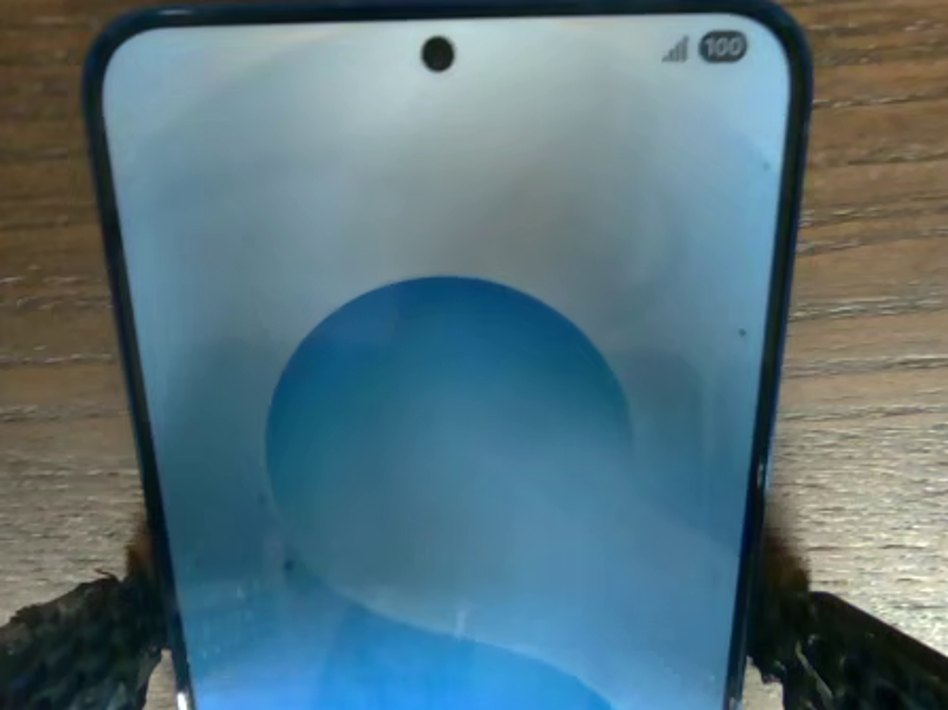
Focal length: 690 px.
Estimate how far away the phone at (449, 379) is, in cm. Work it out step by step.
Real size ≈ 7.9 cm
Endpoints: (128, 379), (777, 379)
Size in the image = 777 - 128 = 649 px
Depth = focal length × real size / size in the image = 690 × 7.9 / 649 = 8.4 cm
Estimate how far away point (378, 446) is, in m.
0.09
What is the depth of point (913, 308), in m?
0.09
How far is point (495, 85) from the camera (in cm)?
7.4
